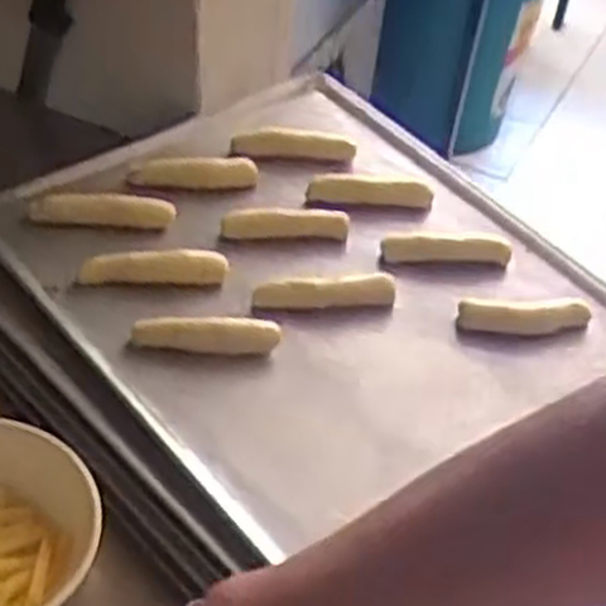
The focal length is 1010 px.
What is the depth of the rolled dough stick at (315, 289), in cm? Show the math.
Endpoints: (251, 295), (396, 290)
Real size ≈ 9.6 cm
Size in the image = √((396 − 251)² + (295 − 290)²) = 145 px
Distance = focal length × real size ÷ size in the image = 1010 × 9.6 ÷ 145 = 66.9 cm
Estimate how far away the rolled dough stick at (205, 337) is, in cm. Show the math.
Endpoints: (129, 336), (281, 336)
Real size ≈ 9.6 cm
Size in the image = 281 − 129 = 152 px
Distance = focal length × real size ÷ size in the image = 1010 × 9.6 ÷ 152 = 63.8 cm
